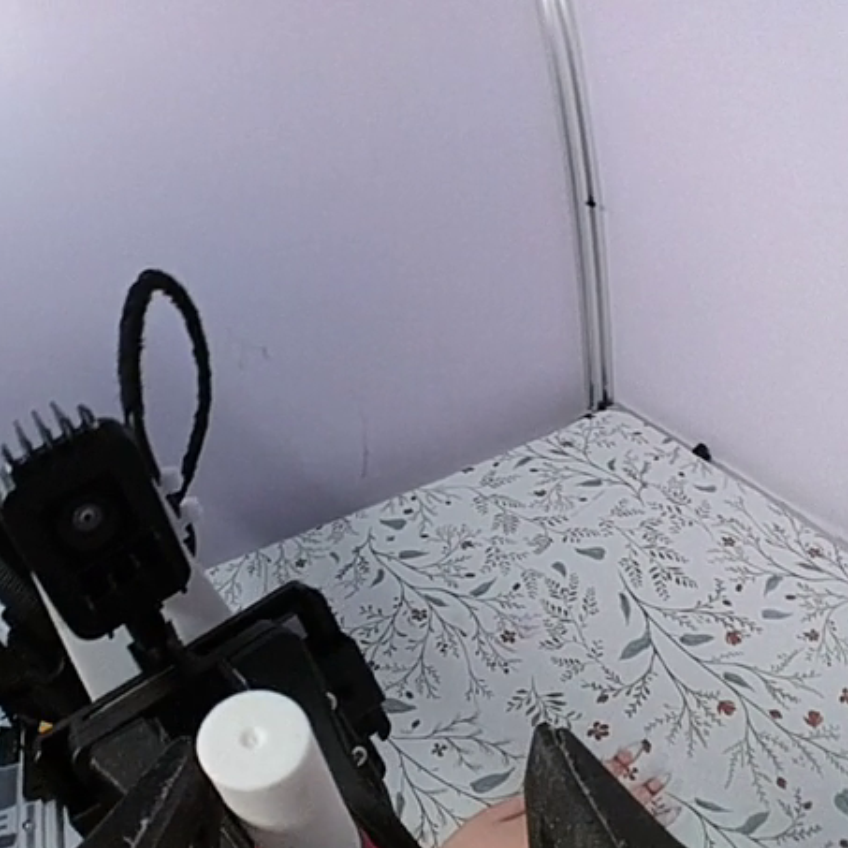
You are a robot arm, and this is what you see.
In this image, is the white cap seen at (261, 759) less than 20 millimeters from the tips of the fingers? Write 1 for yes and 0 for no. 0
